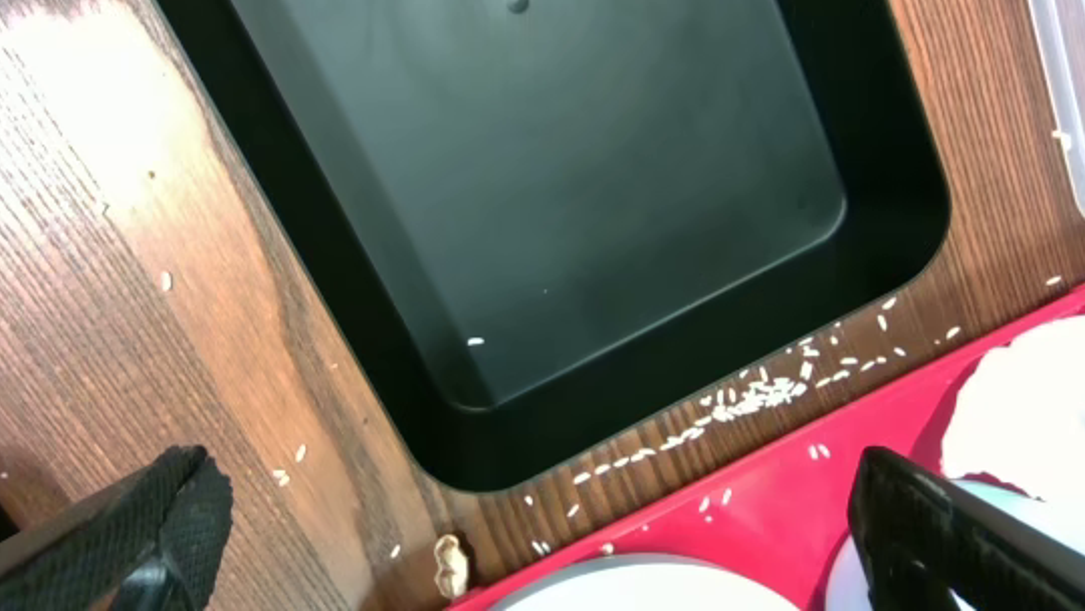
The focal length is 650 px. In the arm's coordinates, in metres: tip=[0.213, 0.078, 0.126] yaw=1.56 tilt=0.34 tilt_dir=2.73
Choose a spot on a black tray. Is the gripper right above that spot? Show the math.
Black tray: pixel (563, 95)
Going straight down, the gripper lands at: (481, 292)
Error right in the picture ≈ 0.027 m
Error up in the picture ≈ 0.067 m
Picture right, in the arm's axes = (cos(yaw), sin(yaw)) = (cos(1.56), sin(1.56)) = (0.011, 1.000)
Picture up, in the arm's axes = (-sin(yaw), cos(yaw)) = (-1.000, 0.011)
Move = error right × picture right + error up × picture up = 0.027 × (0.011, 1.000) + 0.067 × (-1.000, 0.011) = (-0.067, 0.028) m
Target = tip + move = (0.213, 0.078) + (-0.067, 0.028) = (0.146, 0.106) m
Length of the move = √((-0.067)² + 0.028²) = 0.073 m
Lined up (within 0.02 m)? 0.073 ≥ 0.02, so no
